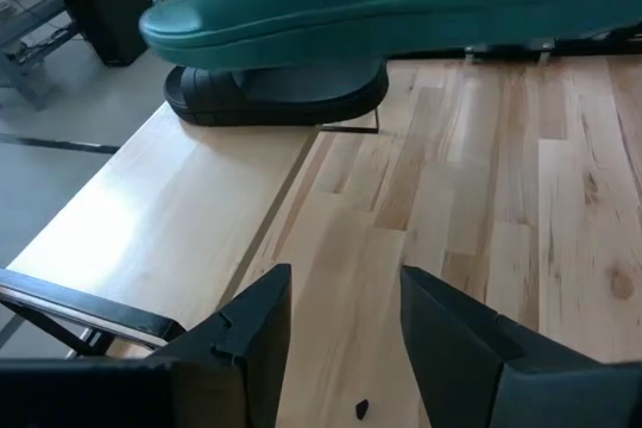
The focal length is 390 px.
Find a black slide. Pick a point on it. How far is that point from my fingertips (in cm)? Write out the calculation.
Where the fingertips would meet: pixel (352, 284), depth ≈ 11.0 cm
Black slide: pixel (291, 95), depth ≈ 33.7 cm
Ahead = object depth − fingertip depth = 33.7 − 11.0 = 22.7 cm
Right of the fingertips ≈ -3.2 cm
Down from the fingertips ≈ -12.5 cm
Distance = √(ahead² + right² + down²) = √(22.7² + (-3.2)² + (-12.5)²) = 26.1 cm
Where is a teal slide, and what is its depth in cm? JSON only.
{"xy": [212, 35], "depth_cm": 23.0}
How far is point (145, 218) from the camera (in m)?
0.314
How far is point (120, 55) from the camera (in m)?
3.061
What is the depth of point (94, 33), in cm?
298.4
